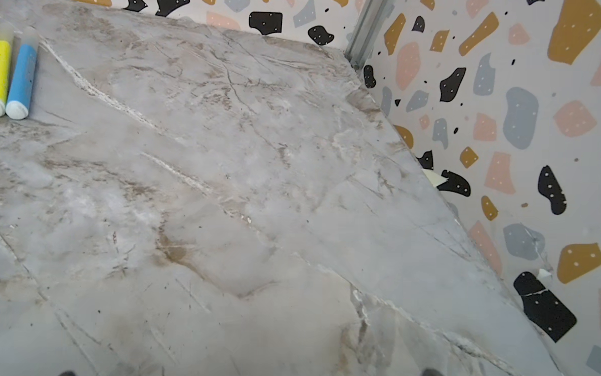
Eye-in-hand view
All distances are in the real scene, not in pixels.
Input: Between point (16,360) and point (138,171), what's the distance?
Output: 14.4 centimeters
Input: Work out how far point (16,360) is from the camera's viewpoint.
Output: 14.9 centimeters
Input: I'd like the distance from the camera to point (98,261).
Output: 19.8 centimeters
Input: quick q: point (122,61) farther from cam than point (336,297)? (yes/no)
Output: yes
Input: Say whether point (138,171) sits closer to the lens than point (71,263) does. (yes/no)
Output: no
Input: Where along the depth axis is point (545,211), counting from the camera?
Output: 36.3 centimeters
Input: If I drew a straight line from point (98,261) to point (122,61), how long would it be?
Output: 24.6 centimeters
